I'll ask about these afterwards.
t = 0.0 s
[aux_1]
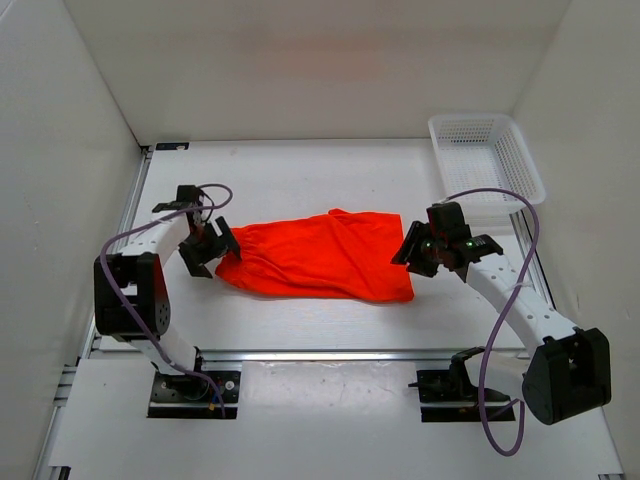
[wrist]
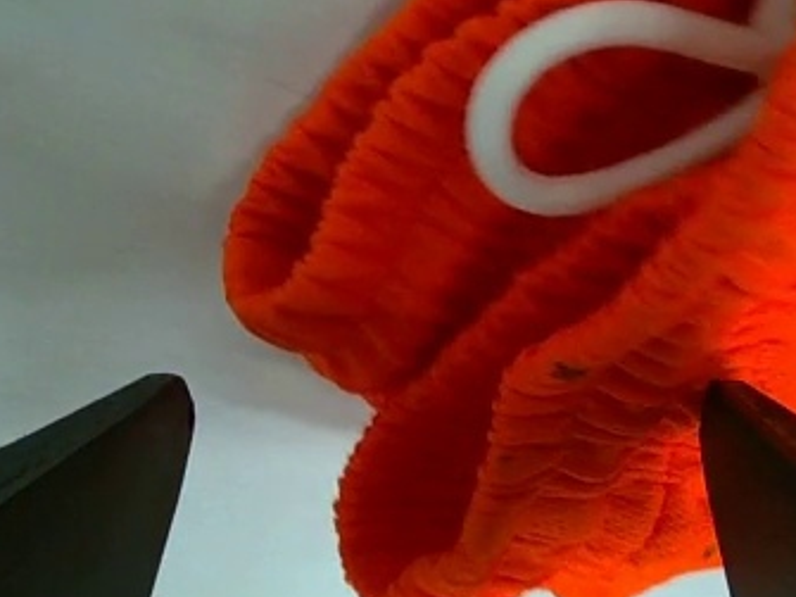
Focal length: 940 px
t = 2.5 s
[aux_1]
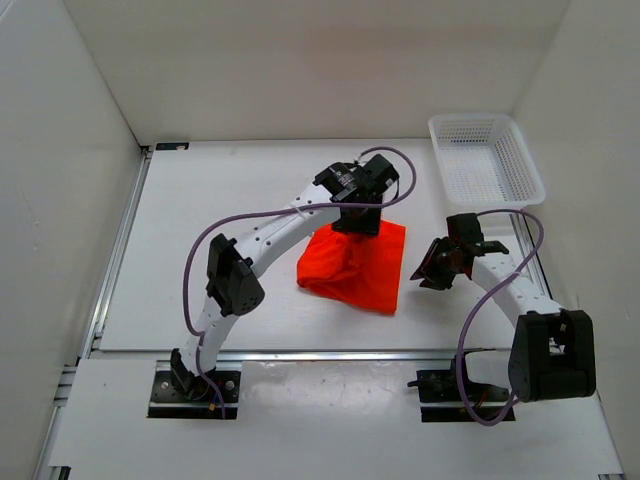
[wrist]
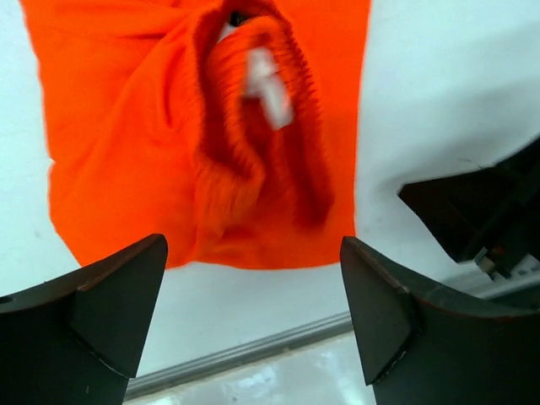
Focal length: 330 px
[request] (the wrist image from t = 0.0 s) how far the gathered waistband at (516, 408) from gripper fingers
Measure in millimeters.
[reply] The gathered waistband at (516, 408) sits 17 mm from the gripper's fingertips.
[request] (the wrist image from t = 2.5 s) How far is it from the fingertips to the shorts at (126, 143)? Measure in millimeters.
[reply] The separation between the fingertips and the shorts at (126, 143) measures 150 mm.
